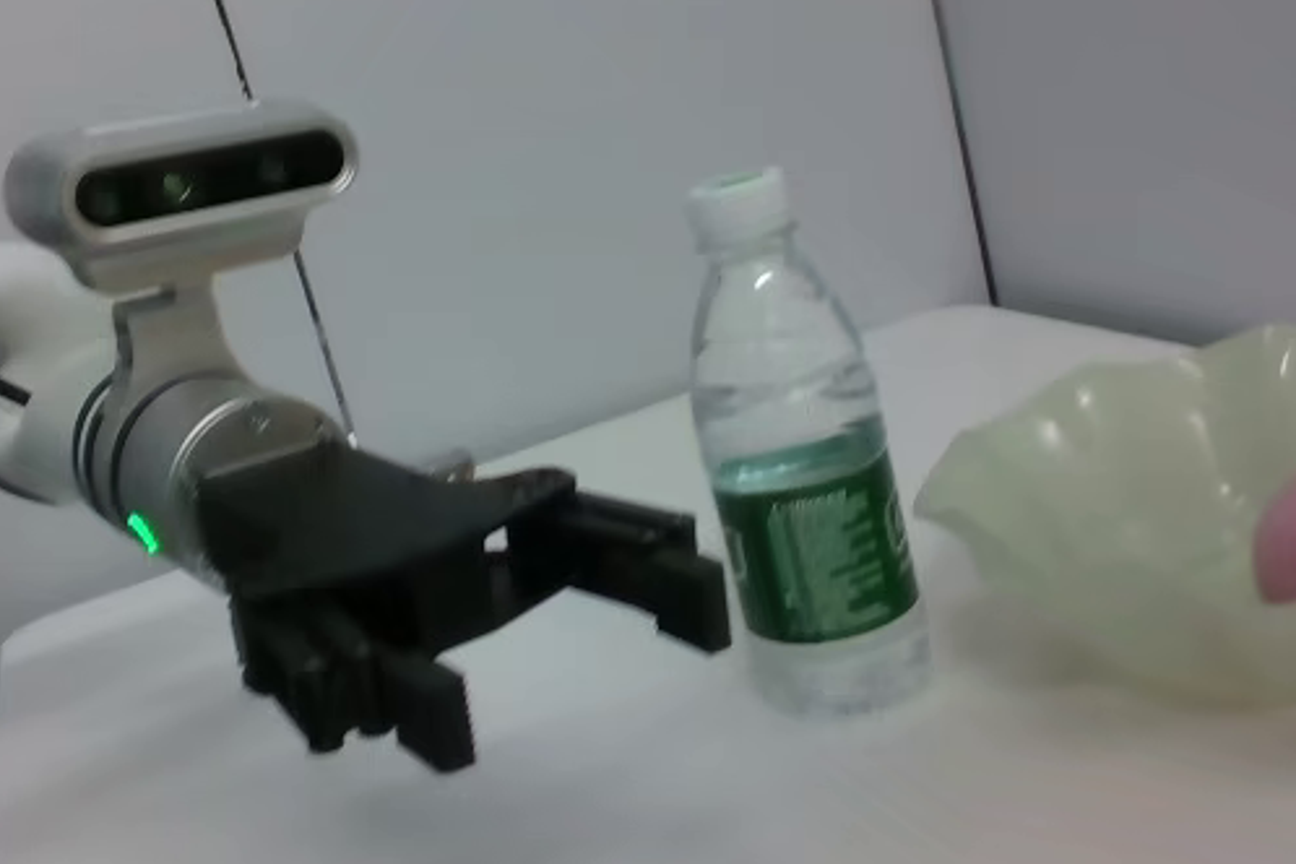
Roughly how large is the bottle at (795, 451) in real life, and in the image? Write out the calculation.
Actual size ~ 17.9 cm
Edges: (736, 178), (852, 715)
Size in the image = sqrt((852 - 736)**2 + (715 - 178)**2) = 549 px
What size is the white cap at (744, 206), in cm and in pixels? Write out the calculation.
Actual size ~ 3.0 cm
Edges: (691, 220), (787, 196)
Size in the image = sqrt((787 - 691)**2 + (220 - 196)**2) = 99 px
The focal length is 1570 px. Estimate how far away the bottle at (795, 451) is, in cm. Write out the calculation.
Depth = focal length * actual size / size in the image = 1570 * 17.9 / 549 = 51.2 cm
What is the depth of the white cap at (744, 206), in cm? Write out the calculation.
Depth = focal length * actual size / size in the image = 1570 * 3.0 / 99 = 47.6 cm
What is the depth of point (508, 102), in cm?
88.5
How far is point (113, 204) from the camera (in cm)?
40.8
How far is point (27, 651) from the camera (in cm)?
81.1
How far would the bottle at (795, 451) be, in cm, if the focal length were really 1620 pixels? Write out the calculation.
Depth = focal length * actual size / size in the image = 1620 * 17.9 / 549 = 52.8 cm
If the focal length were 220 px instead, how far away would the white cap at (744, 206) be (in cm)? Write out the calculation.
Depth = focal length * actual size / size in the image = 220 * 3.0 / 99 = 6.7 cm
